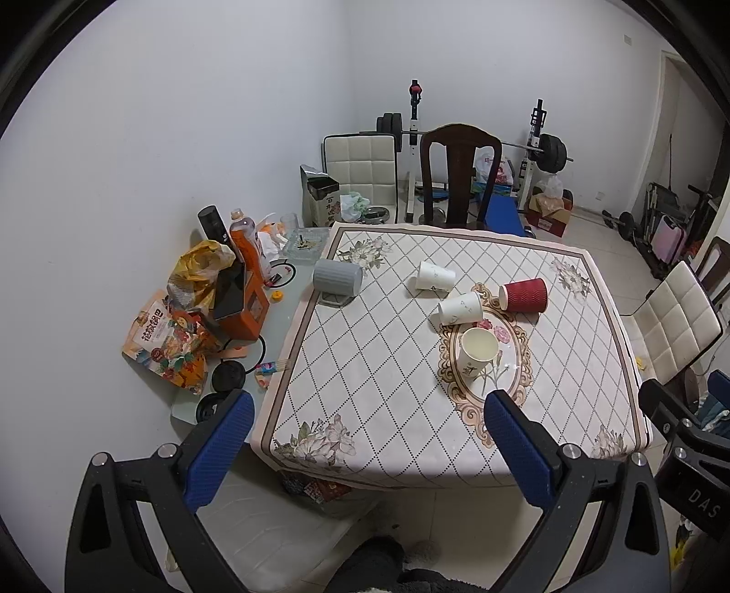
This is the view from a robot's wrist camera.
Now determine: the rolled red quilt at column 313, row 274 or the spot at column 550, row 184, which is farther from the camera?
No rolled red quilt visible.
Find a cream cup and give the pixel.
column 477, row 351
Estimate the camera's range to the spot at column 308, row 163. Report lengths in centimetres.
123.7
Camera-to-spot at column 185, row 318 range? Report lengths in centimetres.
54.6
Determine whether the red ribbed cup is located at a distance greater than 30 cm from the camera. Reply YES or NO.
YES.
